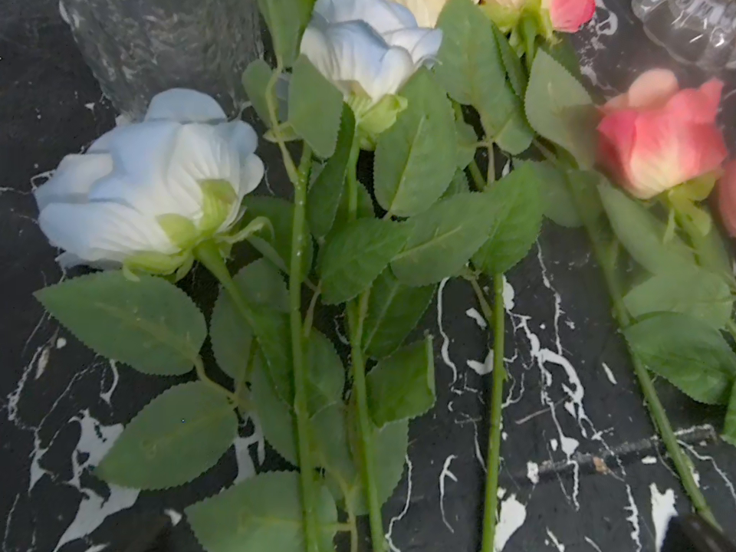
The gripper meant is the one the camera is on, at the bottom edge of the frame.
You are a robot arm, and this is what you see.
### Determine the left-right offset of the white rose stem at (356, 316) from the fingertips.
That's 2.9 cm to the left.

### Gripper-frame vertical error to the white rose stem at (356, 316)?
You'd move 3.5 cm down.

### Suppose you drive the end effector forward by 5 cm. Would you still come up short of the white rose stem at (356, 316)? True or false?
True

